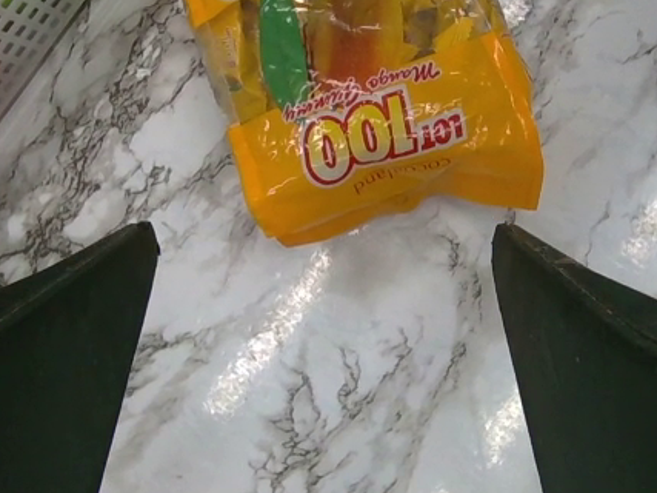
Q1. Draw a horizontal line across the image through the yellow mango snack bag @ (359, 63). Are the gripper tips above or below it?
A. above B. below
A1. B

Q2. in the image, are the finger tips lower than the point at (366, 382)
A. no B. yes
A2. A

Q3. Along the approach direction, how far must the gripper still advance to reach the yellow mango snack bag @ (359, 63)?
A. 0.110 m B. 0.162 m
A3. A

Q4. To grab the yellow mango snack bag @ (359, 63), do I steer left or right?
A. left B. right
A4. B

